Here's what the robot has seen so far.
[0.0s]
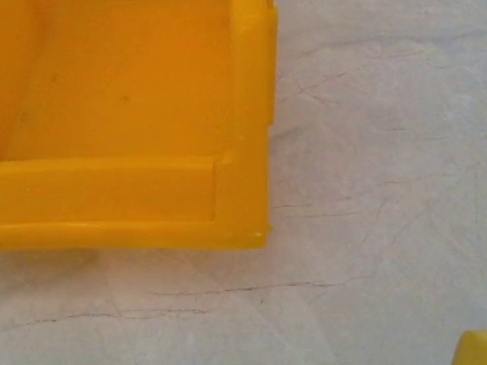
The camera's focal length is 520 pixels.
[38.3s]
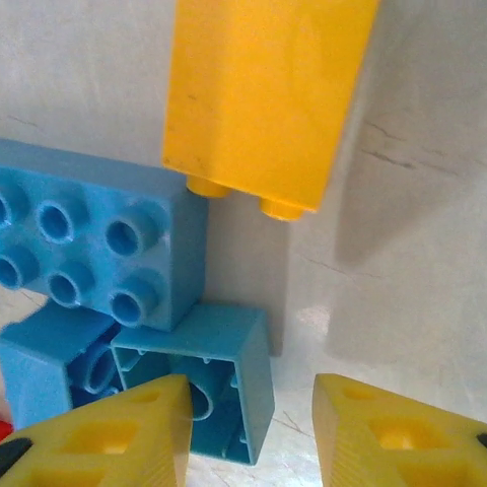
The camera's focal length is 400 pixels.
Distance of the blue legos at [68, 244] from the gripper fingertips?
approximately 0.054 meters
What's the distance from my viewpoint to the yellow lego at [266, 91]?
approximately 0.065 meters
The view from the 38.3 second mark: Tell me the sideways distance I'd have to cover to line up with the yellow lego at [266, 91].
0.002 meters right
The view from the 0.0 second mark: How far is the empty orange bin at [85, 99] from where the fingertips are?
approximately 0.167 meters
